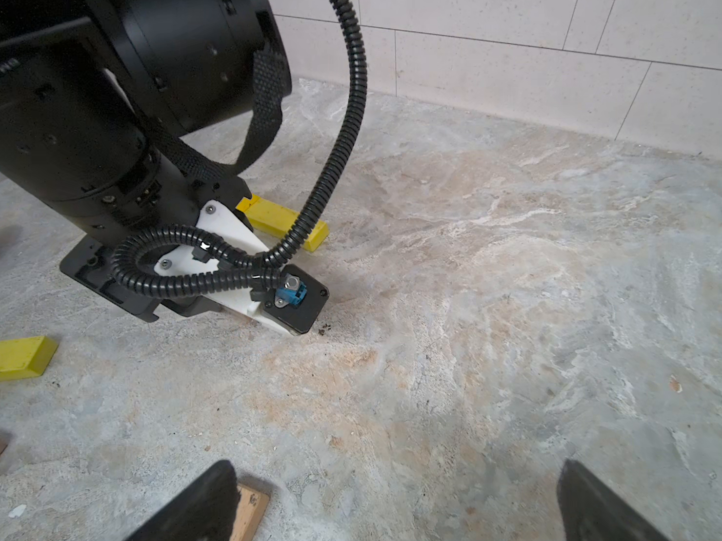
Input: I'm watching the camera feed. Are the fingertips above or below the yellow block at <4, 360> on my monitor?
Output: Below.
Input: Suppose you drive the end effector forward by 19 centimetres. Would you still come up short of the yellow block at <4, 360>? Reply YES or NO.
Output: NO.
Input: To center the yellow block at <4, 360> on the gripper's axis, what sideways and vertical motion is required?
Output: 12.2 inches to the left, then 3.0 inches down.
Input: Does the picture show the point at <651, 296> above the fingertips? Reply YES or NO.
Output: YES.
